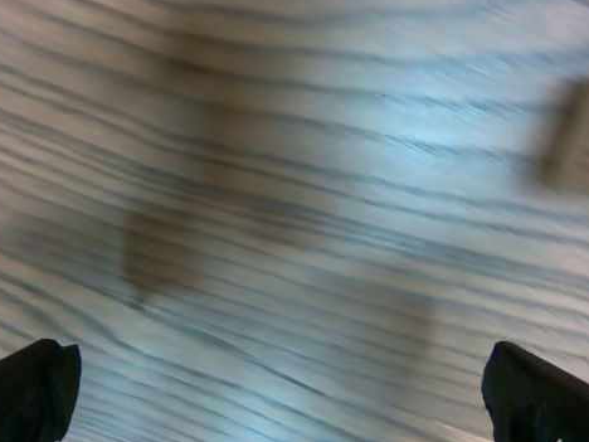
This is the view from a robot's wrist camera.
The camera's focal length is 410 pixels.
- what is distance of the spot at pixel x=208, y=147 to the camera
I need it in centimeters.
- About 11.2 cm
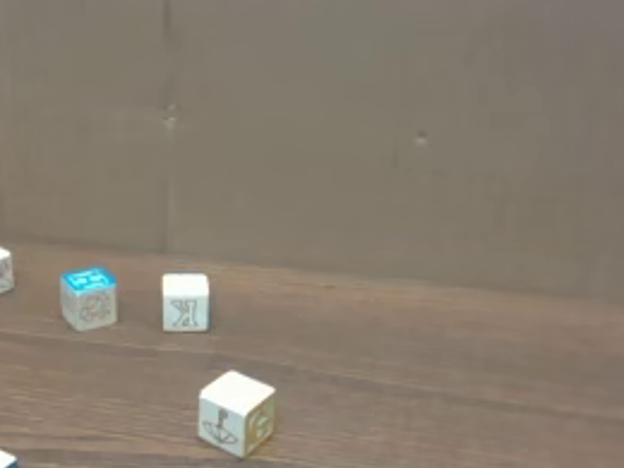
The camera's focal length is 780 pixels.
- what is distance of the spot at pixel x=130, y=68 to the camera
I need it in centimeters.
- About 59.6 cm
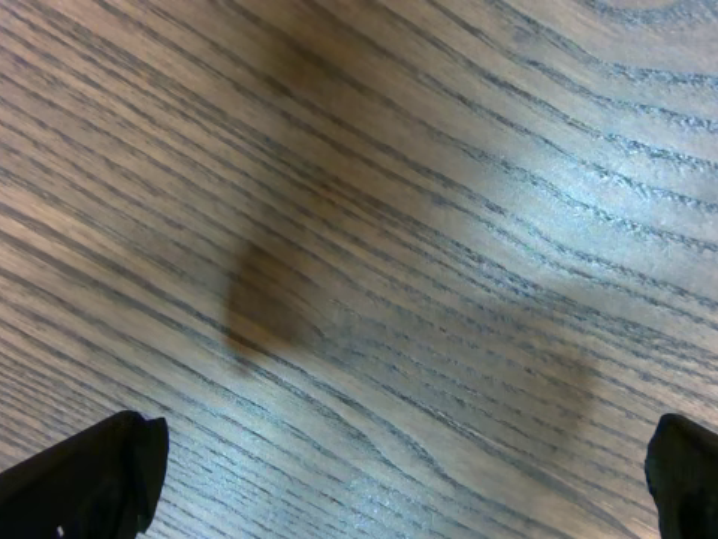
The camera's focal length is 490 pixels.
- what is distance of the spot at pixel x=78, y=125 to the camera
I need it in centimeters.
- About 11.5 cm
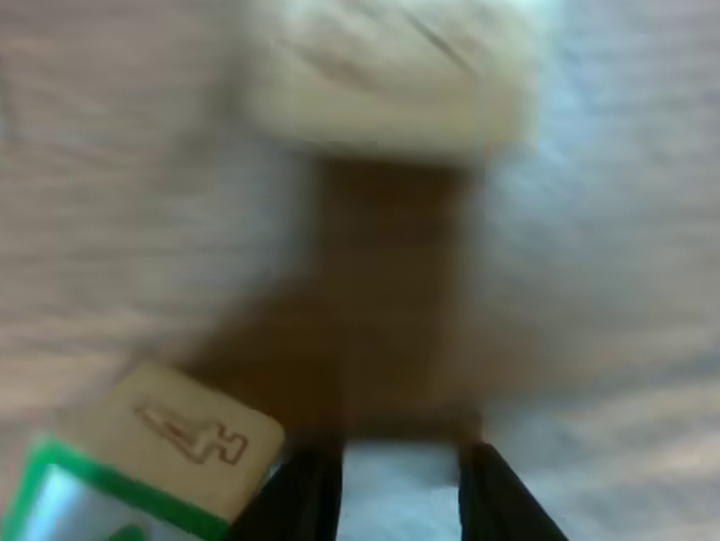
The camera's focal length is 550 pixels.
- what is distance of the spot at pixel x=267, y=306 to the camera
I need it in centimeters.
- About 9.5 cm
